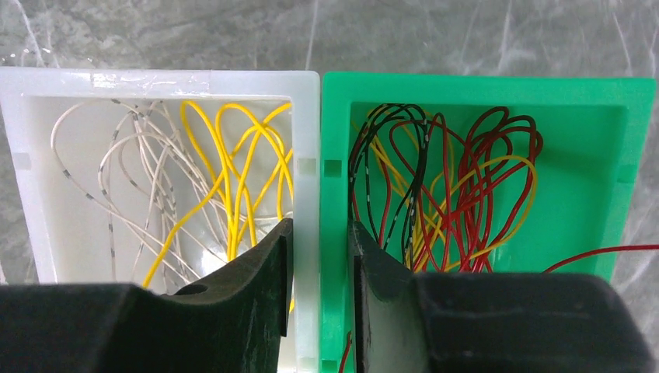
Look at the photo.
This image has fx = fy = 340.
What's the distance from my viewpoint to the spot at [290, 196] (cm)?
Seen from the camera, the spot at [290, 196] lies at a depth of 20.7 cm.
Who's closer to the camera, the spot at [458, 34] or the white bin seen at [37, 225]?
Weighing the spot at [458, 34] against the white bin seen at [37, 225] for camera distance, the nearer is the white bin seen at [37, 225].
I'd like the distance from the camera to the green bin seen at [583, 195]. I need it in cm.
The z-distance from the camera to the green bin seen at [583, 195] is 14.4 cm.
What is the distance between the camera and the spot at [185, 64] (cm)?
The spot at [185, 64] is at a depth of 20.6 cm.
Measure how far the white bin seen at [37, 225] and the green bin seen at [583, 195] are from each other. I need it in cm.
The Euclidean distance from the white bin seen at [37, 225] to the green bin seen at [583, 195] measures 22.9 cm.
